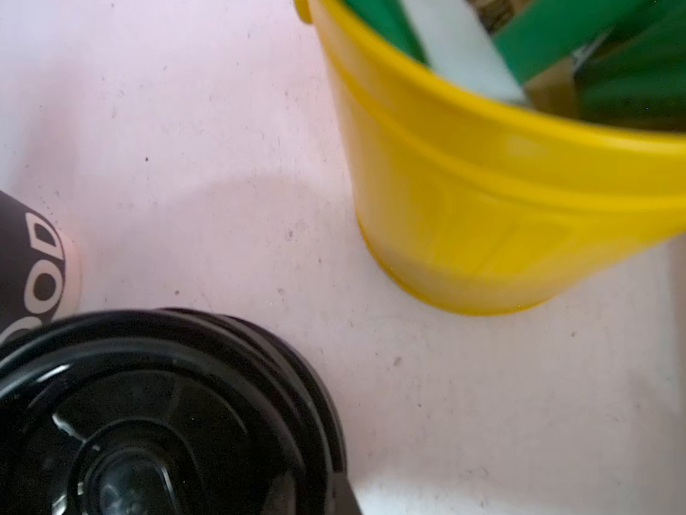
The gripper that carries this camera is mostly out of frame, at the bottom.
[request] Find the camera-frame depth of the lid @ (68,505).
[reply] 0.103 m
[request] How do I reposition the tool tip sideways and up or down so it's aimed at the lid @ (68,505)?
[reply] 0.062 m to the left, 0.009 m down
